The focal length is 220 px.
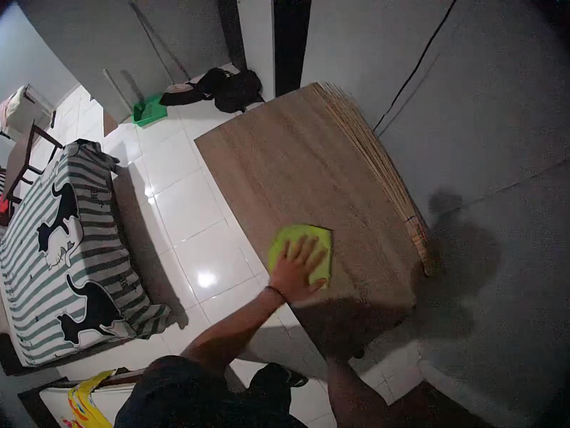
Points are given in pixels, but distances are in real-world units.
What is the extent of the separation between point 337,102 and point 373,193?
1.146ft

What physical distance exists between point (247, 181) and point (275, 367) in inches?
47.65

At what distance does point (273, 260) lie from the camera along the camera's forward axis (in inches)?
21.54

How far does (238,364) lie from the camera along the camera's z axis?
108.0 cm

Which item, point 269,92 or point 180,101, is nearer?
point 269,92

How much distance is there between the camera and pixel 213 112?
1.54 m

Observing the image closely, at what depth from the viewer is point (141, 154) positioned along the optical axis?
144.8cm

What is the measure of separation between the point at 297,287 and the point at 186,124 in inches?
61.49

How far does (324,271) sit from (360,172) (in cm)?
30.3

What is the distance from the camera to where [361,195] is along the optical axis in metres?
0.60

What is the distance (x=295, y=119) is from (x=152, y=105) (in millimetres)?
1666

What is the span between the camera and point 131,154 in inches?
57.32

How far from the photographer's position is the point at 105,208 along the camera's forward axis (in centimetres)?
106.8

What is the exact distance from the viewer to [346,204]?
1.946ft

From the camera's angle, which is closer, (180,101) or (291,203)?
(291,203)

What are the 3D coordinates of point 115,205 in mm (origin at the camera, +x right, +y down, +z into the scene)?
(-1220, -62, 1235)

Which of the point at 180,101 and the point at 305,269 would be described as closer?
the point at 305,269

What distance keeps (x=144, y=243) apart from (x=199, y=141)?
1022mm

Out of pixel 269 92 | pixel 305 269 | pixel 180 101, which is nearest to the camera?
pixel 305 269

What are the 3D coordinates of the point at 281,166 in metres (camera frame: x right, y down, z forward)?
(-0.009, -0.135, 0.611)

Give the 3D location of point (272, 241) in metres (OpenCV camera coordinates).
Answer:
(-0.033, 0.072, 0.566)

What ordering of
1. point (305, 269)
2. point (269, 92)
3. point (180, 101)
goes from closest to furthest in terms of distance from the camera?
point (305, 269)
point (269, 92)
point (180, 101)

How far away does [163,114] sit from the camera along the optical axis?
154.2 centimetres
